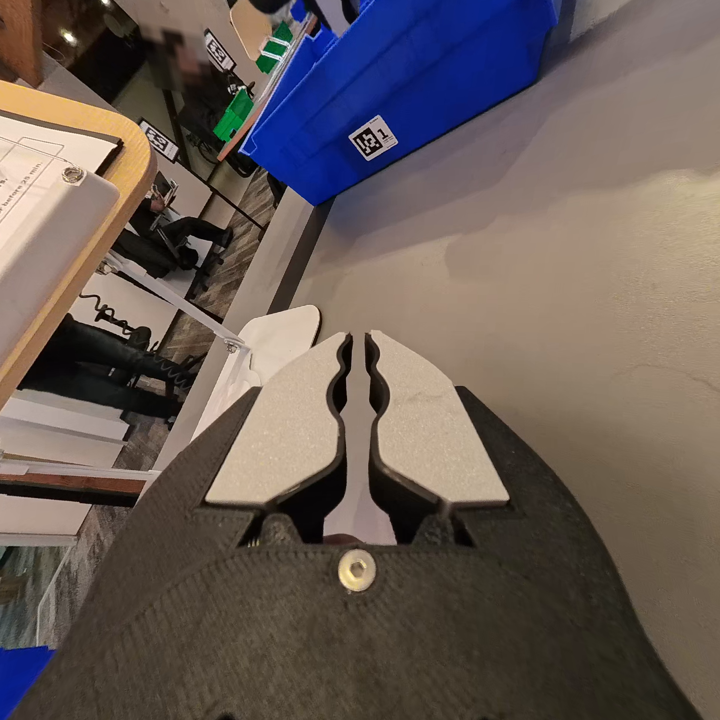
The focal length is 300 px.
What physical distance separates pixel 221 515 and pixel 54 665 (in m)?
0.026

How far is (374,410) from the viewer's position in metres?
0.188

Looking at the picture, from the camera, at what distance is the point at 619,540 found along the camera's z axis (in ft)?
0.320

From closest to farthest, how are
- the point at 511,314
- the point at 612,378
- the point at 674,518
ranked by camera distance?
the point at 674,518 < the point at 612,378 < the point at 511,314

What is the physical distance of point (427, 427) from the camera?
80mm

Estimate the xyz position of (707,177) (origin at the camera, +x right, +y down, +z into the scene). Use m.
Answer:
(0.141, -0.074, 0.123)

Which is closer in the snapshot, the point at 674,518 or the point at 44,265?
the point at 674,518

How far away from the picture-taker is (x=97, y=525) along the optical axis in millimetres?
2706

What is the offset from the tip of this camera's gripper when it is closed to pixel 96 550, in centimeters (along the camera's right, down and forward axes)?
(-214.6, 155.9, 231.5)

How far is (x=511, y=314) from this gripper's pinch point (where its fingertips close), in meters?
0.080

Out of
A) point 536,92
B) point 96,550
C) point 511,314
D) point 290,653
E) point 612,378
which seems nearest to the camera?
point 290,653

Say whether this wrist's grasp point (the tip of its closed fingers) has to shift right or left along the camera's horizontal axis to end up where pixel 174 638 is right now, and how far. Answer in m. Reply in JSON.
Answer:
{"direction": "left", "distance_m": 0.026}

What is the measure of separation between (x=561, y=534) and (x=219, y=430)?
7.9 centimetres

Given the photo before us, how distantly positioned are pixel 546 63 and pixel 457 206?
12.0 centimetres

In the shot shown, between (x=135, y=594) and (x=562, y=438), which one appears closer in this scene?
(x=135, y=594)

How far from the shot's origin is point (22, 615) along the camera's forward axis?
3009 millimetres

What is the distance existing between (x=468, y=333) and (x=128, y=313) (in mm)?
4531

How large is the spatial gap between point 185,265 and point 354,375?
4.282 m

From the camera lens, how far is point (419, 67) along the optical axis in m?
0.221

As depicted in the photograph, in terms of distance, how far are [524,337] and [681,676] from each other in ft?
0.377

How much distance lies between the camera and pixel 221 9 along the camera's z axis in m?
4.804

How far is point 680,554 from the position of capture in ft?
0.290

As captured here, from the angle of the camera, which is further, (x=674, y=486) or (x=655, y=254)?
(x=655, y=254)

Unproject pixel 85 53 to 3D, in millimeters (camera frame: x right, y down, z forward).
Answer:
(-4483, -5016, 4937)

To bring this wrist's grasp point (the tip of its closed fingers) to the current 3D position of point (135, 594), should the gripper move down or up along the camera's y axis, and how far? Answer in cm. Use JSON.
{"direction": "down", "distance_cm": 4.9}

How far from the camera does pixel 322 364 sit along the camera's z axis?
104 mm

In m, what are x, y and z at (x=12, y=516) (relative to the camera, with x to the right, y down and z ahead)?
(-3.059, 1.380, 2.663)
